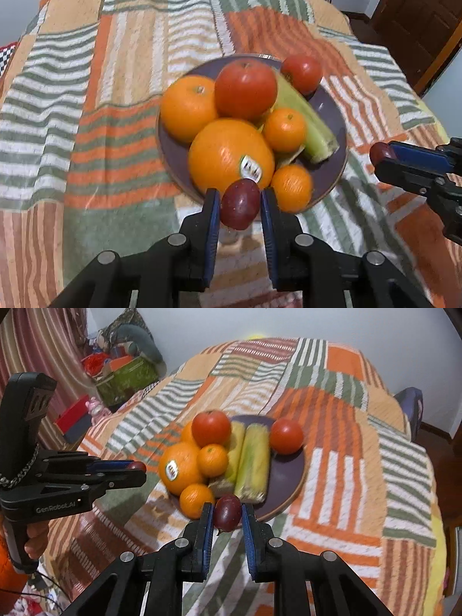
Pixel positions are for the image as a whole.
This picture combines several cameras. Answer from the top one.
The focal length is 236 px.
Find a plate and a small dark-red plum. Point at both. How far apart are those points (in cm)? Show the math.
Plate: pixel (333, 115), depth ≈ 24.5 cm
Small dark-red plum: pixel (240, 203), depth ≈ 10.9 cm
Gap across the image ≈ 11.5 cm
Depth gap = 24.5 − 10.9 = 13.6 cm
Distance = √(gap across the image² + depth gap²) = √(11.5² + 13.6²) = 17.8 cm
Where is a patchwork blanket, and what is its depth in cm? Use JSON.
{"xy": [119, 72], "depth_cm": 25.2}
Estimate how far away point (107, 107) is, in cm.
22.4
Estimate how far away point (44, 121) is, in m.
0.20
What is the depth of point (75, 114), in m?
0.22
